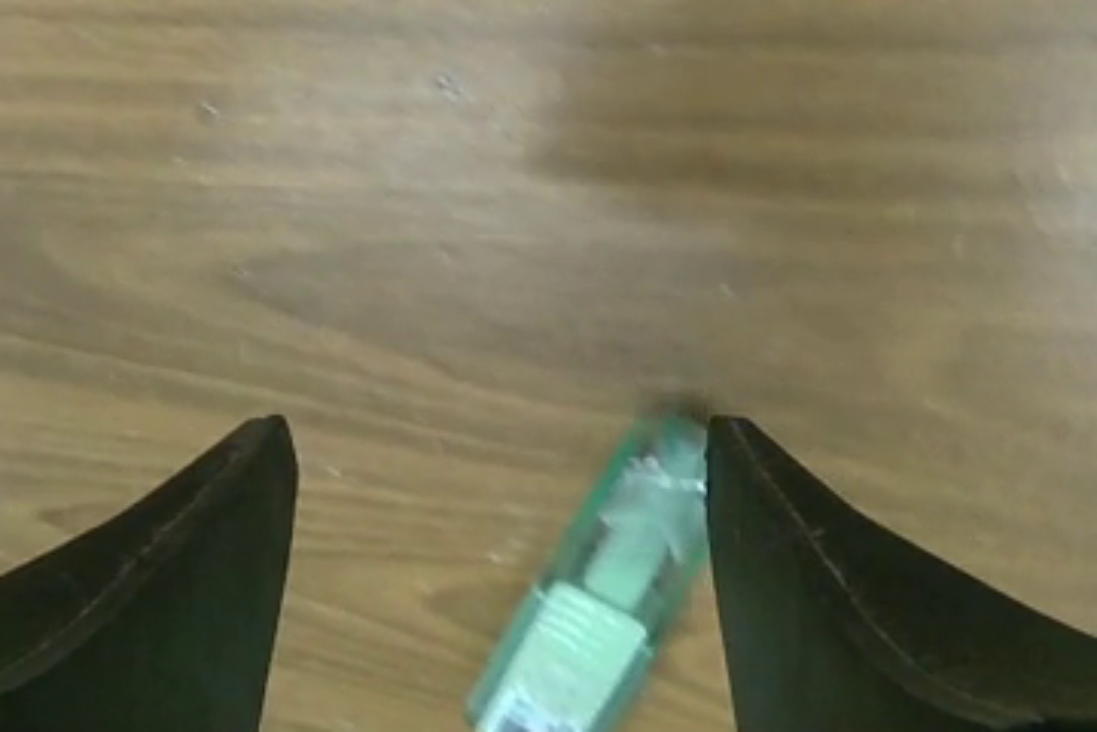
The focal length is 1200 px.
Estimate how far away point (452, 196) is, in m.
0.199
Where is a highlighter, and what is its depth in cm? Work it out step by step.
Position in the image: (595, 605)
Endpoints: (552, 559), (672, 626)
Apparent size = √((672 - 552)² + (626 - 559)²) = 137 px
Real size ≈ 2.4 cm
Distance = focal length × real size / apparent size = 1200 × 2.4 / 137 = 21.0 cm
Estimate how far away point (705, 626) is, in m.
0.223
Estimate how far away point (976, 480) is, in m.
0.194
